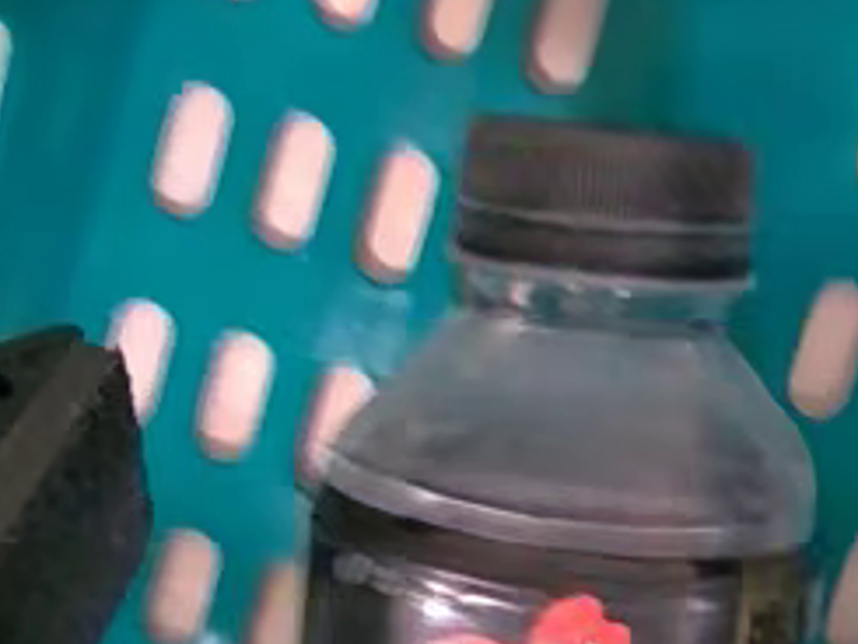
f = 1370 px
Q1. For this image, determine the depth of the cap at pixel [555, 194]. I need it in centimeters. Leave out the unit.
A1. 16.5

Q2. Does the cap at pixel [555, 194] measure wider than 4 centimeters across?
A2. no

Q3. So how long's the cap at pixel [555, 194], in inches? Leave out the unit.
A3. 1.4

